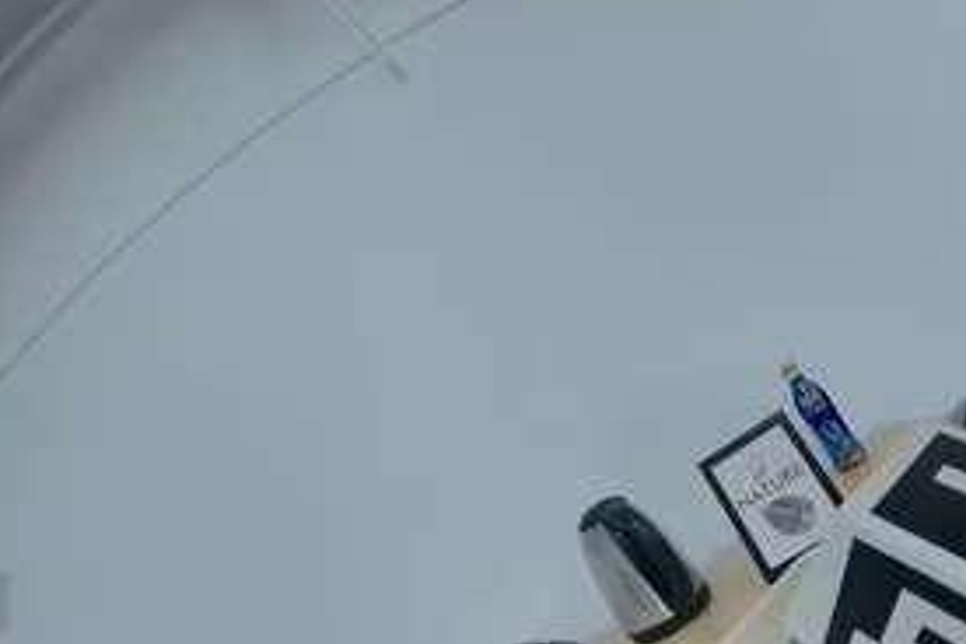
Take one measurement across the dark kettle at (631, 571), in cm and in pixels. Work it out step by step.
Actual size ~ 13.2 cm
Endpoints: (603, 595), (670, 539)
Size in pixels = sqrt((670 - 603)**2 + (595 - 539)**2) = 87 px
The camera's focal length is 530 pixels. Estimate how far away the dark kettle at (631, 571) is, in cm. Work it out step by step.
Depth = focal length * actual size / size in pixels = 530 * 13.2 / 87 = 80.4 cm
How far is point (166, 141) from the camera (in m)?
1.125
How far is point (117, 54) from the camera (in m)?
1.177
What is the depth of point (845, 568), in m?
0.143
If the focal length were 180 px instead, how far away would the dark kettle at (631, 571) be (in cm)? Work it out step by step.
Depth = focal length * actual size / size in pixels = 180 * 13.2 / 87 = 27.3 cm
